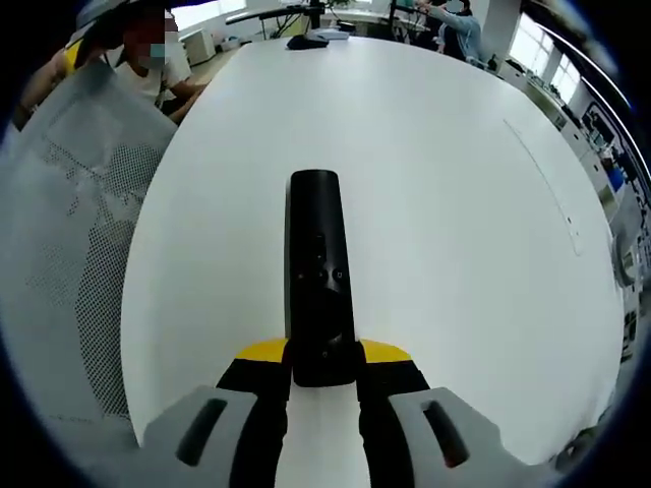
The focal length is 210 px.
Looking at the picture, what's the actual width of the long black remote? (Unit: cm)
Around 3.5 centimeters.
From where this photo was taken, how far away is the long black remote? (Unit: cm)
Around 11.6 centimeters.
